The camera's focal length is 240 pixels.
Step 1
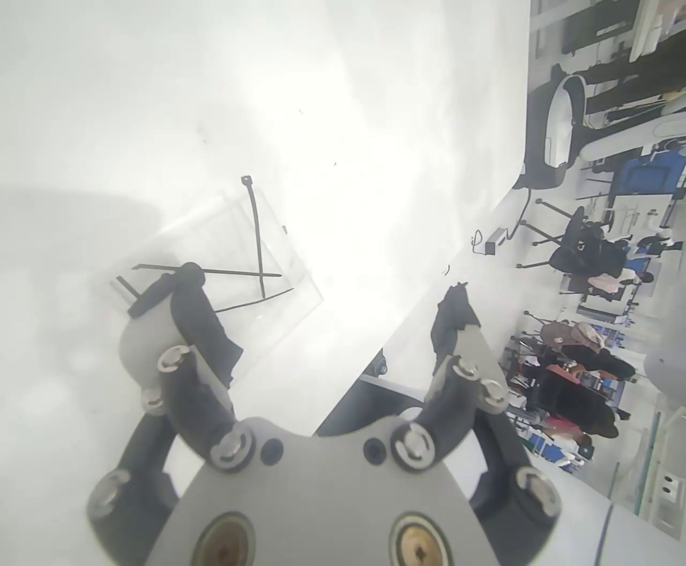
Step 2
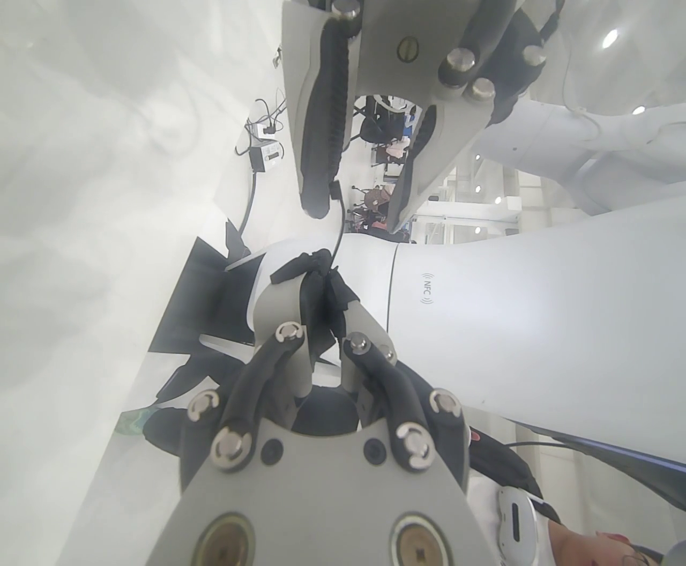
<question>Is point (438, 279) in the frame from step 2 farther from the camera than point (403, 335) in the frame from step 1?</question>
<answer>No.</answer>
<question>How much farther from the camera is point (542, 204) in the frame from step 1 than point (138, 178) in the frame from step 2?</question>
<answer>92.4 in.</answer>
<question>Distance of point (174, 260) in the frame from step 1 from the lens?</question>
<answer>About 6.1 in.</answer>
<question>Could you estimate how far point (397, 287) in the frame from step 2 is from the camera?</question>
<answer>About 11.1 in.</answer>
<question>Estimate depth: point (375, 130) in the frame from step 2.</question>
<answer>About 113.4 in.</answer>
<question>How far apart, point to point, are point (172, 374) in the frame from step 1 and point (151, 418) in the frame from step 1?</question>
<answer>About 0.7 in.</answer>
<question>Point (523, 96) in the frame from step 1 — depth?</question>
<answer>About 15.9 in.</answer>
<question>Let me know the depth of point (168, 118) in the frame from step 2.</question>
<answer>About 8.6 in.</answer>
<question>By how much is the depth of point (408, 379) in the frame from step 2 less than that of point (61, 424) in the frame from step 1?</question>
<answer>2.4 in.</answer>
